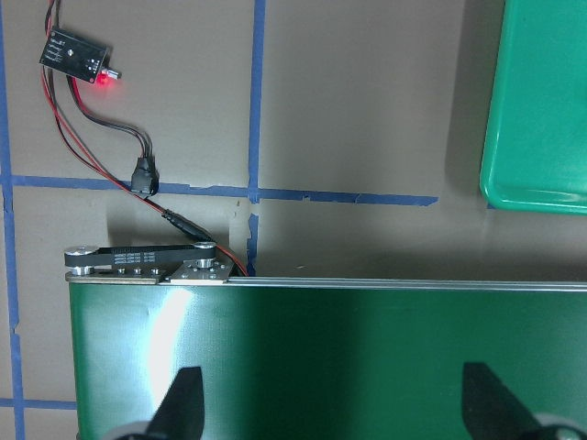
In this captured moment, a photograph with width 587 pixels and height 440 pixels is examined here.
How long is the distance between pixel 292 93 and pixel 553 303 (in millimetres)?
304

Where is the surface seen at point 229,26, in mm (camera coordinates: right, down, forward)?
(-62, -182, 396)

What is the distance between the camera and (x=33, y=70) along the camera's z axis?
0.395 m

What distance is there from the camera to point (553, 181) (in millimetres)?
429

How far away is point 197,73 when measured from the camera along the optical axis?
0.402 meters

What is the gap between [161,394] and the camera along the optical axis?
1.227ft

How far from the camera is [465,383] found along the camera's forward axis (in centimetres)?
14.1

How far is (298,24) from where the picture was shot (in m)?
0.398

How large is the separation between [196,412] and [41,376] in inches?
15.83

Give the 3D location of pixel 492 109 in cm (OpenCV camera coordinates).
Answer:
(18.2, -10.5, 39.6)

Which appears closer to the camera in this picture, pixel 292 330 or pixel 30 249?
pixel 292 330

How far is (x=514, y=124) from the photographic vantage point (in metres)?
0.418

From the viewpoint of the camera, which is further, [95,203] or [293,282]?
[95,203]

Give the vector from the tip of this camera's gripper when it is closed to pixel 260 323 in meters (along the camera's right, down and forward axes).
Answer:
(-0.043, 0.030, 0.206)

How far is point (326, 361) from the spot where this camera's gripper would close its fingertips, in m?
0.222

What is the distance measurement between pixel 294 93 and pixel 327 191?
0.100 metres

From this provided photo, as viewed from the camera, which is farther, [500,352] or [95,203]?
[95,203]

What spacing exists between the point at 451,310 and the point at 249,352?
17.8 cm

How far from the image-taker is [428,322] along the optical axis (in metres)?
0.368

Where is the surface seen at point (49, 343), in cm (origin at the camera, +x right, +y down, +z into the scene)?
(-25.7, 12.7, 44.1)

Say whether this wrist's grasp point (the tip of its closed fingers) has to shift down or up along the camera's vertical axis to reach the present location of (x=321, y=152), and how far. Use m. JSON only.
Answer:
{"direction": "up", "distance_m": 0.126}

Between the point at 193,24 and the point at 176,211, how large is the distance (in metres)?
0.177

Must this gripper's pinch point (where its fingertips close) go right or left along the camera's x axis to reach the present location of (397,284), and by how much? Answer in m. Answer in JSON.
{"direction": "right", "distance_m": 0.075}

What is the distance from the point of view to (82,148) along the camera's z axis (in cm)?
40.9

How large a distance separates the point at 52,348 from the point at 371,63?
0.433 m
